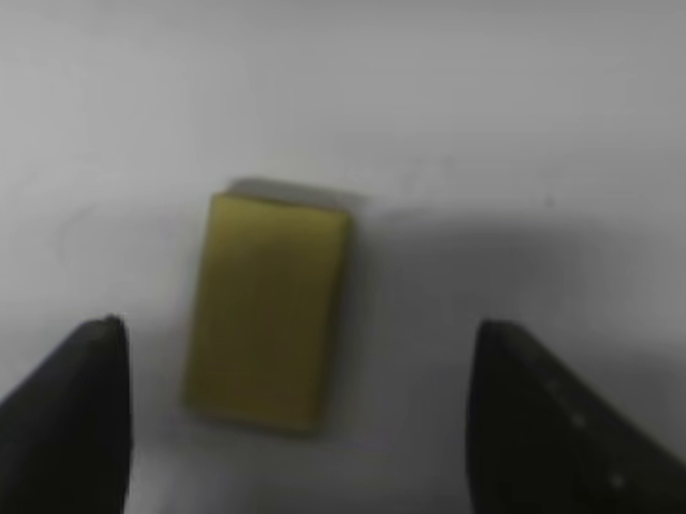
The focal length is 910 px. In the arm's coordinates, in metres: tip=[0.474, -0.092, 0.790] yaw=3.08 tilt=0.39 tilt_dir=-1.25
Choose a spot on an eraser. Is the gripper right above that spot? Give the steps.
Eraser: pixel (267, 311)
Where the gripper would land: (304, 361)
Gap right in the picture ≈ -0.005 m
Gap up in the picture ≈ 0.008 m
Picture right, in the arm's axes = (cos(yaw), sin(yaw)) = (cos(3.08), sin(3.08)) = (-0.998, 0.062)
Picture up, in the arm's axes = (-sin(yaw), cos(yaw)) = (-0.062, -0.998)
Move = gap right · picture right + gap up · picture up = -0.005 · (-0.998, 0.062) + 0.008 · (-0.062, -0.998) = (0.004, -0.008) m
Target = tip + move = (0.474, -0.092) + (0.004, -0.008) = (0.478, -0.100) m
Length of the move = √(0.004² + (-0.008)²) = 0.009 m
Lined up (within 0.02 m)? 0.009 < 0.02, so yes
